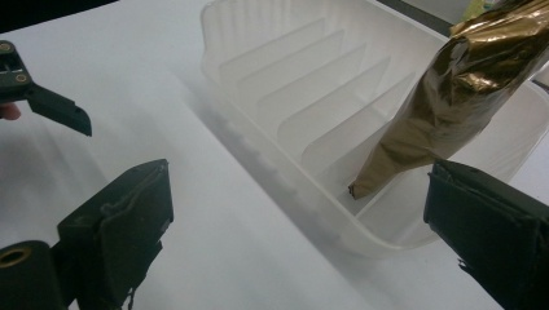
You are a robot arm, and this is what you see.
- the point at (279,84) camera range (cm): 24.1
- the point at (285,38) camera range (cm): 26.0
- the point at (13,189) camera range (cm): 22.8
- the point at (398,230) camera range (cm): 21.7
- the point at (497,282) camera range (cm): 6.7
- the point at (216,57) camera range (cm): 25.6
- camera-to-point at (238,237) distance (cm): 21.2
